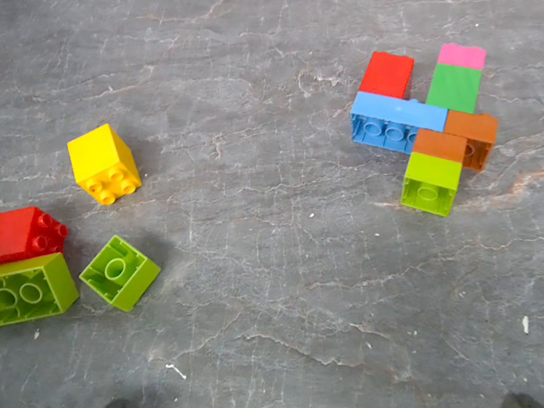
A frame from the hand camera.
> Is a leftward move in the image the correct choice for getting from the pink brick seen at (459, 55) to the square lime brick seen at (121, 271)?
yes
> Measuring how far the square lime brick seen at (121, 271) is from the pink brick seen at (459, 55), with the tape's end hooked on the pink brick seen at (459, 55), which way does the tape run across the photo: right or left?
left
